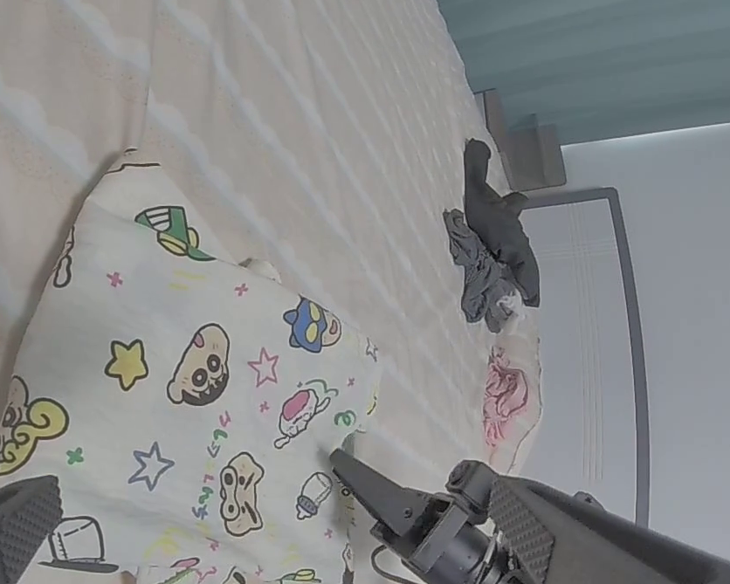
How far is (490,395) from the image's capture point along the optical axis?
1086 mm

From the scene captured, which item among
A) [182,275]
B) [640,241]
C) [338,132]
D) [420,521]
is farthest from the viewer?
[640,241]

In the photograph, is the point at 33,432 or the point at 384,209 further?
the point at 384,209

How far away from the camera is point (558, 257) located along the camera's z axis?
1.751 metres

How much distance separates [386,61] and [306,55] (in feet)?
0.934

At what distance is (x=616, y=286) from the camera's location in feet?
5.288

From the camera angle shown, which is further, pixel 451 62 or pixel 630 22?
pixel 630 22

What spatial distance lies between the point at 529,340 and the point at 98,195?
129.8 centimetres

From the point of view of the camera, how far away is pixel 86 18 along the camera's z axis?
195 mm

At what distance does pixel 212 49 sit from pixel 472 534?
408mm

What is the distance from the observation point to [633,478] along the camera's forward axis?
1.317m

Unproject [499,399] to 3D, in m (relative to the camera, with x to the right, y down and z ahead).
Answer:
(0.327, 0.257, 1.085)

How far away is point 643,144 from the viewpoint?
6.006 feet

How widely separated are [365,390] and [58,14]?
0.336 meters

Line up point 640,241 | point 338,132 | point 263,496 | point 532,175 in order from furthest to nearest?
point 532,175, point 640,241, point 338,132, point 263,496

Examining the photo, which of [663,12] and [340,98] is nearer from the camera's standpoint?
[340,98]

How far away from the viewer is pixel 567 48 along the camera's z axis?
5.052 feet

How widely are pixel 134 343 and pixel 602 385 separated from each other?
5.272 feet

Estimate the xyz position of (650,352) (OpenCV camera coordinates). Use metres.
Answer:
(0.995, 0.214, 1.477)

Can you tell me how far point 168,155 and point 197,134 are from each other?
3.5 cm

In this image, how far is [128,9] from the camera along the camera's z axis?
22.1 centimetres

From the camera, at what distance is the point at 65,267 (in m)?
0.169

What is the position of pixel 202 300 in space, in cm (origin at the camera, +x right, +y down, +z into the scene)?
(-8.5, 0.5, 22.6)
